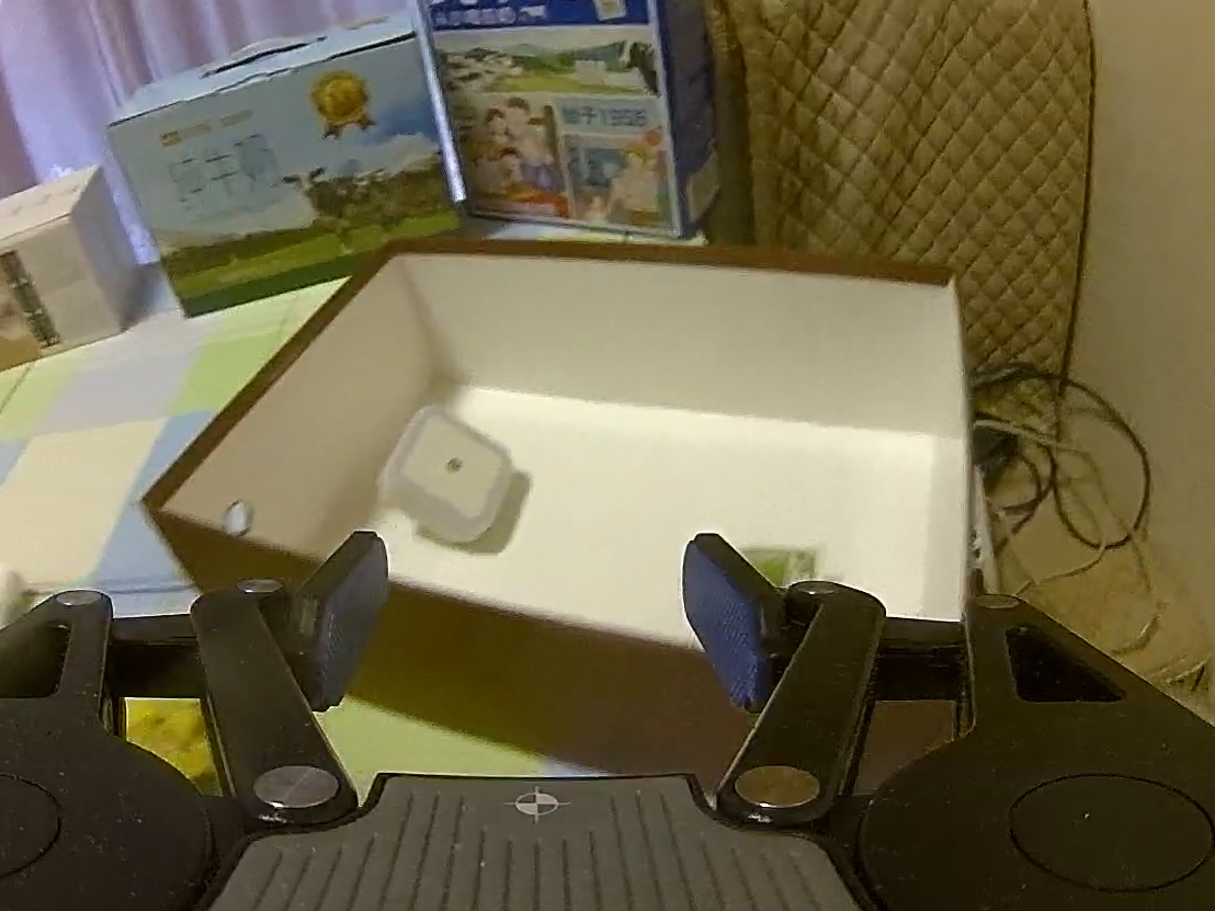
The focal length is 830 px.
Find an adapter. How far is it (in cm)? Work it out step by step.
Location: (451, 474)
Endpoints: (396, 447), (499, 511)
Apparent size = sqrt((499 - 396)**2 + (511 - 447)**2) = 121 px
True size ~ 6.6 cm
Depth = focal length * true size / apparent size = 830 * 6.6 / 121 = 45.3 cm
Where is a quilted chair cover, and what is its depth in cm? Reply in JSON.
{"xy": [921, 121], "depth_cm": 71.7}
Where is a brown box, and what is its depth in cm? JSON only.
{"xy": [483, 661], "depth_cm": 29.5}
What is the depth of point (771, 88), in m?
0.696
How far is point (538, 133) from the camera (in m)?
0.685
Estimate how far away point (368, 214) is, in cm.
70.0
